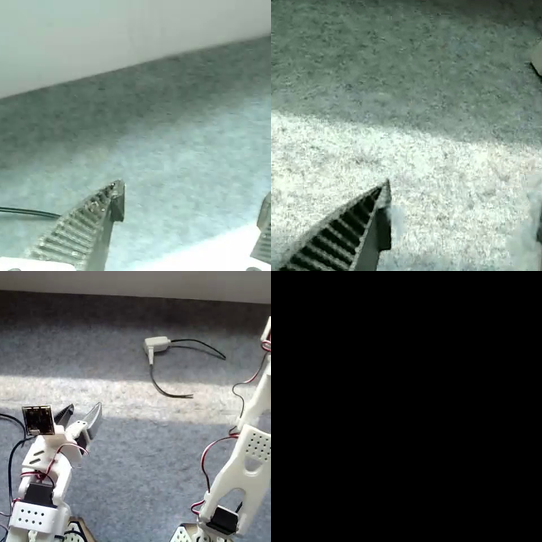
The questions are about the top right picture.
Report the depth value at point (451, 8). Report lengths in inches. Looks like 14.0 inches.
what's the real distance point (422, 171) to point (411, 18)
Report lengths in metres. About 0.148 metres apart.
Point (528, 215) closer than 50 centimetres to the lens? Yes.
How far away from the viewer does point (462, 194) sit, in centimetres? Around 23.3 centimetres.
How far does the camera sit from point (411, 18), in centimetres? I'd say 33.5 centimetres.
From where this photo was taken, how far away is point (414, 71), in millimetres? That's 294 millimetres.
